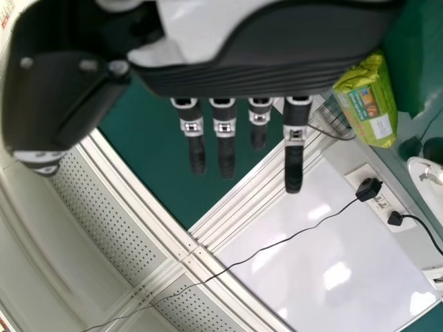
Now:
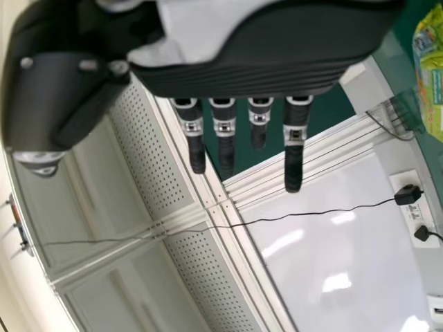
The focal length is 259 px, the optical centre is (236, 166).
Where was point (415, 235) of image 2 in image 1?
[389, 222]
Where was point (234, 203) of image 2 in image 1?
[205, 247]
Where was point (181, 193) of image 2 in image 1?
[151, 253]
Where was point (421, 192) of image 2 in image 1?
[381, 182]
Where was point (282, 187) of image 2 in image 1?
[246, 218]
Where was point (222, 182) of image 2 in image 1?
[188, 231]
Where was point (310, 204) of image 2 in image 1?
[279, 226]
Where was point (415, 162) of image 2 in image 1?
[365, 156]
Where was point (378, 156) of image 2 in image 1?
[328, 161]
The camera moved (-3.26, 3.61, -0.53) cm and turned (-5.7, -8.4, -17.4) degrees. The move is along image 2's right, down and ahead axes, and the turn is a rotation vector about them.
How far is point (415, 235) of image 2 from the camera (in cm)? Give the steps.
Same point in image 1: (389, 222)
Lens distortion: too large to triangulate
Depth ≈ 55.2 cm
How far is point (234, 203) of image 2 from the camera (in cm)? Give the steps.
Same point in image 1: (205, 247)
Lens distortion: small
Corrected for the turn = (205, 247) rotated by (5.7, 8.4, 17.4) degrees = (225, 212)
Shift in x = 225 - 234 = -9 px, too small to triangulate
Depth ≈ 84.4 cm
